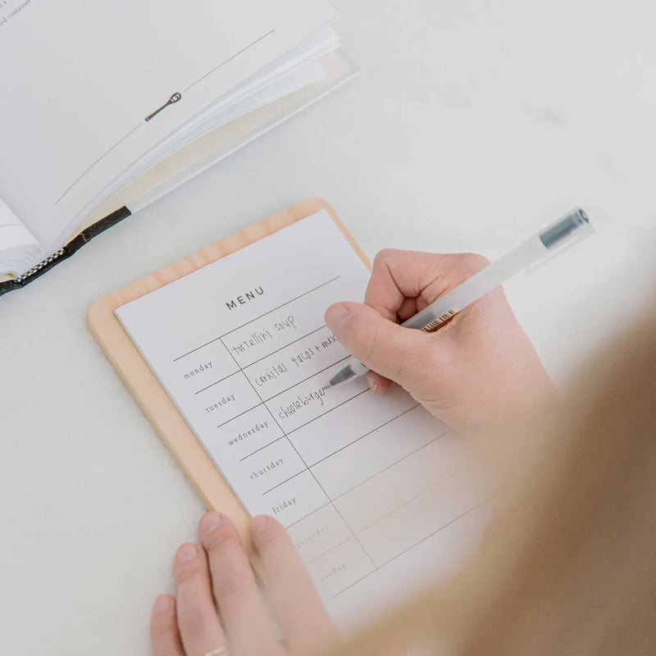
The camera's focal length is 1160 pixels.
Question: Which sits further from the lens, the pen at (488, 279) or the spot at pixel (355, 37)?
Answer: spot at pixel (355, 37)

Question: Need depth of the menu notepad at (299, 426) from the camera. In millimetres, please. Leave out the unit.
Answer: 554

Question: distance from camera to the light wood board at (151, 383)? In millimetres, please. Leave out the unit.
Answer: 555

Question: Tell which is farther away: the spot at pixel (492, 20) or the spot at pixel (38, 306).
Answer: spot at pixel (492, 20)

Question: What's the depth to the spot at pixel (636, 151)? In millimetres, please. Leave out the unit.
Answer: 637

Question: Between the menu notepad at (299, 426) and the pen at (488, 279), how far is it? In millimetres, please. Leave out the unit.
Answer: 120

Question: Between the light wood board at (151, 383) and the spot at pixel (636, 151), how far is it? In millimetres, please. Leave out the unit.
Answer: 294

